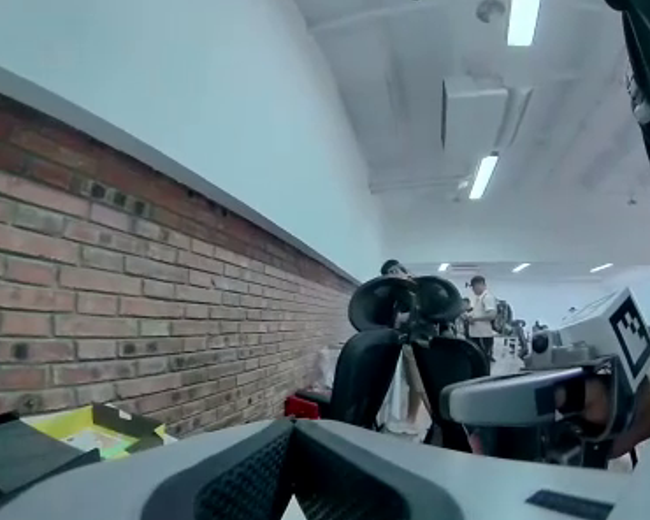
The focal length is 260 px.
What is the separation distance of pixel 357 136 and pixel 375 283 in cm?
281.4

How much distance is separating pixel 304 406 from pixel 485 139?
9.582 feet

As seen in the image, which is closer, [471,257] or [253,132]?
[253,132]

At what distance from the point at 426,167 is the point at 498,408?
3.976 metres

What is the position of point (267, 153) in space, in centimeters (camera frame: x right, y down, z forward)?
(-24.2, -47.3, 112.0)

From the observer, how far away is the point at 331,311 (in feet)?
7.734

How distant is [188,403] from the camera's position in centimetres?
77.3

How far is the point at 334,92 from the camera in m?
2.257

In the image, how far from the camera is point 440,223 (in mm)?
4357

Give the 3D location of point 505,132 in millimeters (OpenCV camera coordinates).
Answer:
(1832, -1307, 2372)

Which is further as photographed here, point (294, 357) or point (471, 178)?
point (471, 178)

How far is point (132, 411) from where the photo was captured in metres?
0.565

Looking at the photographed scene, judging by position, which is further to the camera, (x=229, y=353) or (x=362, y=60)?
(x=362, y=60)

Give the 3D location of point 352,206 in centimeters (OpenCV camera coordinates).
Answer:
(27.0, -52.8, 261.4)

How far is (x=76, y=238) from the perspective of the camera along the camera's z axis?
0.485 m

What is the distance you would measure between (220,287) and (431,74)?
2.556m

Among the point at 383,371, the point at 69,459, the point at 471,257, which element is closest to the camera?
the point at 69,459

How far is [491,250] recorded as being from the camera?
406.7 cm

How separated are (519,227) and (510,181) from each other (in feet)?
2.428

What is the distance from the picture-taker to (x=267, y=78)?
1.128m

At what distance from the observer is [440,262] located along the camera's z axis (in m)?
4.330

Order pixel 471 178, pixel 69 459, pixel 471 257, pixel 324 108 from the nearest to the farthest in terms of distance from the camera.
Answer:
pixel 69 459 < pixel 324 108 < pixel 471 178 < pixel 471 257

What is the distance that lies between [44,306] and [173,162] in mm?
495
